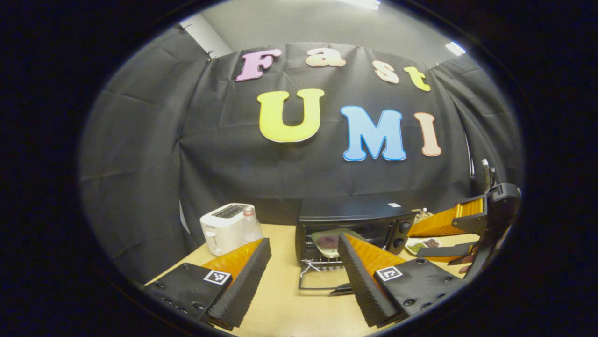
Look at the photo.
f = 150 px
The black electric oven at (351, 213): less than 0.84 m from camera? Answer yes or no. Yes
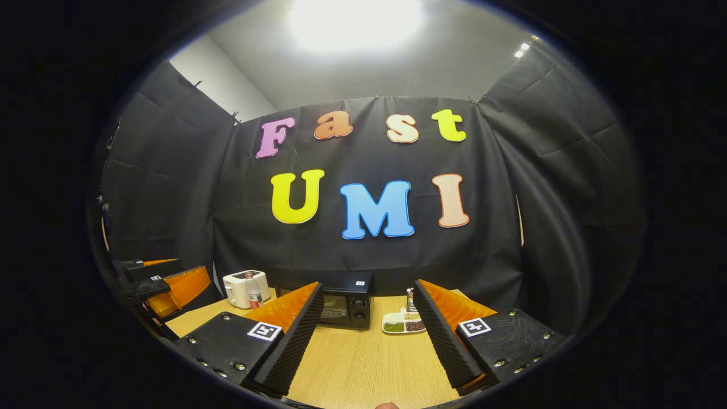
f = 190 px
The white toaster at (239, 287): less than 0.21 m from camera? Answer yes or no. No
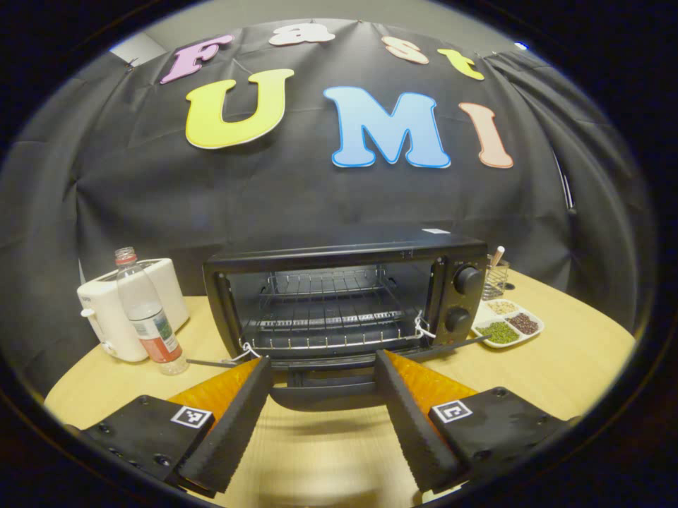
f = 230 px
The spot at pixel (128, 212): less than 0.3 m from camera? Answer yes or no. No
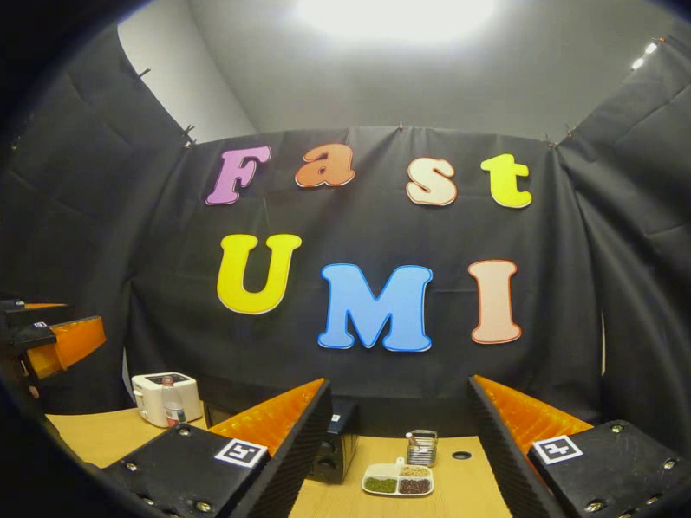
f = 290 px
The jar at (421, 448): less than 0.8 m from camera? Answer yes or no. Yes
